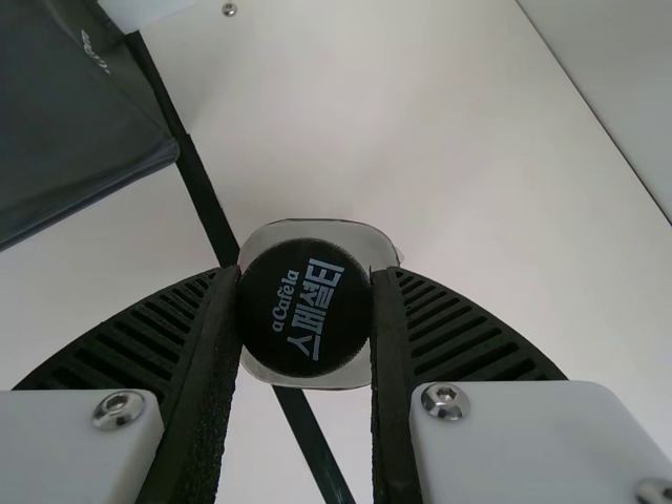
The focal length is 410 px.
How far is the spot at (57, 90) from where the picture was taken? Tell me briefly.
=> 22.5 centimeters or so.
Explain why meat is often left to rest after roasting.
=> Resting helps the meat keep its juices when it is sliced.
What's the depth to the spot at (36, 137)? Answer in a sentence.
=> It's 24.4 centimeters away.
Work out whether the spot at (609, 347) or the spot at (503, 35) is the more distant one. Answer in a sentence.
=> The spot at (503, 35) sits farther back.
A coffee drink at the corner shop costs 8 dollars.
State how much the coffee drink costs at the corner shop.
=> 8 dollars
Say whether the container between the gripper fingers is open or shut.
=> It is shut.
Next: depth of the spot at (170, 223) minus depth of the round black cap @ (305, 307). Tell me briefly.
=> Something like 21.2 centimeters.
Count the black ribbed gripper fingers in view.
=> There are two black ribbed gripper fingers.
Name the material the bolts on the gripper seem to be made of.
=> Shiny metal
